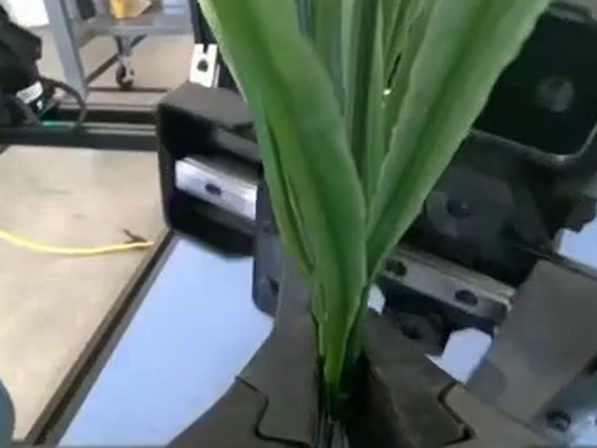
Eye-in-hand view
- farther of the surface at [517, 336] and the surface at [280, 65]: the surface at [517, 336]
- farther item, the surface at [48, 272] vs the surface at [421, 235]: the surface at [48, 272]
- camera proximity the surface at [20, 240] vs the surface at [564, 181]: the surface at [564, 181]
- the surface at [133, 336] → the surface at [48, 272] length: 1.556 m
